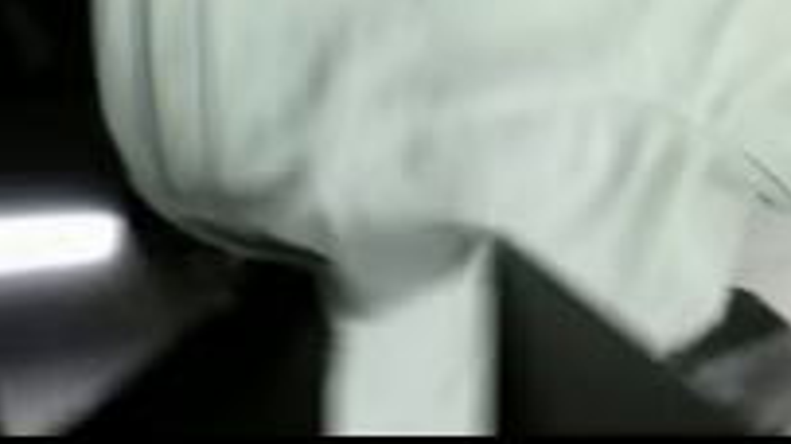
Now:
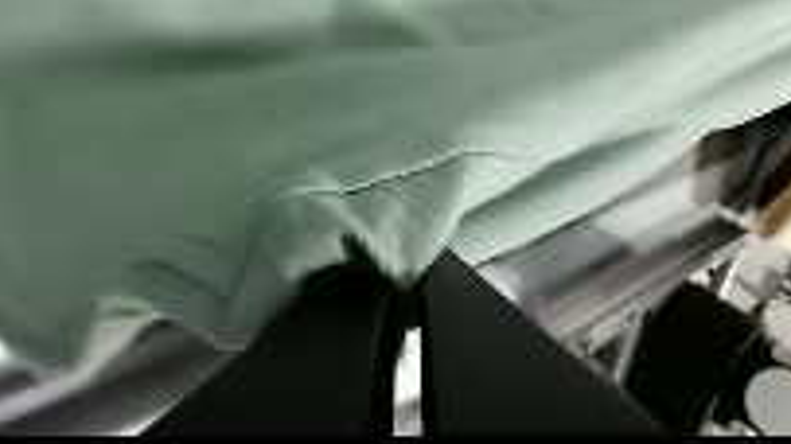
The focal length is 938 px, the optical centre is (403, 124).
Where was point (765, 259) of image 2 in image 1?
out of view
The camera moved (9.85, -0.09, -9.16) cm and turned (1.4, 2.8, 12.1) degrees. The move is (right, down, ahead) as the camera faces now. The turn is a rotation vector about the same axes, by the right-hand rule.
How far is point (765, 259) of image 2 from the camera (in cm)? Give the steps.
In image 1: out of view, so can't triangulate
Depth by eye ≈ 96.4 cm
